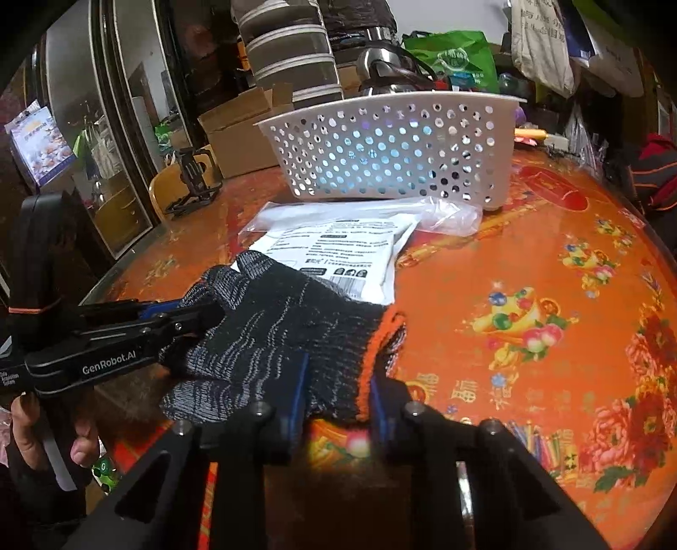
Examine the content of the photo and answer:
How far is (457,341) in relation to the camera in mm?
139

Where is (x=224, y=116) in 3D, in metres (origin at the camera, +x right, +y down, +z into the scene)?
(-0.263, -0.411, 0.472)

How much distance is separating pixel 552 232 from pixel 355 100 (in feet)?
0.750

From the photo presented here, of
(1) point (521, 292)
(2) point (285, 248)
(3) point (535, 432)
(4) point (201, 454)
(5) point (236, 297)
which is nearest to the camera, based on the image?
(4) point (201, 454)

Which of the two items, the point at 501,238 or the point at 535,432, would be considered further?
the point at 501,238

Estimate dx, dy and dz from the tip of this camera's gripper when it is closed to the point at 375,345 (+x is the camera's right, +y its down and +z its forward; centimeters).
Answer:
(1.7, -1.2, -1.3)

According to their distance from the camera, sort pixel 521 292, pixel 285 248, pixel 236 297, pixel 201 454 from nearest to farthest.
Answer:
pixel 201 454, pixel 521 292, pixel 236 297, pixel 285 248

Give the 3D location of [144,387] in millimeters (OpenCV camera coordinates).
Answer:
(-157, 80, 160)

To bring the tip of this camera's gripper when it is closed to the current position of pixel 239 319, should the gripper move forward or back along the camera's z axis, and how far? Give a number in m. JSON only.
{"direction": "forward", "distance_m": 0.043}

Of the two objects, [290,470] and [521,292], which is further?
[521,292]

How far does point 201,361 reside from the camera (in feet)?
0.488

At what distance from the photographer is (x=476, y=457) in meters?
0.061

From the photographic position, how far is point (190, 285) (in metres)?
0.253

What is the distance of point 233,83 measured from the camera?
0.914m

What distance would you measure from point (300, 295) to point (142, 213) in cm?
94.8

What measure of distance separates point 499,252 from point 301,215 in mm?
192

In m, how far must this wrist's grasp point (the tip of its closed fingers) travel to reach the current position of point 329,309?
0.032

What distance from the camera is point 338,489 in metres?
0.094

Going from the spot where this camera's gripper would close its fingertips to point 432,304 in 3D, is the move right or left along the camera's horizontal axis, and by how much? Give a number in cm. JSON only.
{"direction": "right", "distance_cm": 6.3}

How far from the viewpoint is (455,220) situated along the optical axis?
195 millimetres

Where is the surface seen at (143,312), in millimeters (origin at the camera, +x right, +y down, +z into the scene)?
(-147, 17, 159)

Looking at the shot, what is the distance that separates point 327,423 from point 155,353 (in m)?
0.101

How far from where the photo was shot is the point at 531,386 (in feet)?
0.341

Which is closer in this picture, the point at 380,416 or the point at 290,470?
the point at 380,416

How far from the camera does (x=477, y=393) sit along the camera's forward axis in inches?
4.45

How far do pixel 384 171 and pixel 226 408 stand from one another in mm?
246

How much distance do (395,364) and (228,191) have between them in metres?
0.517
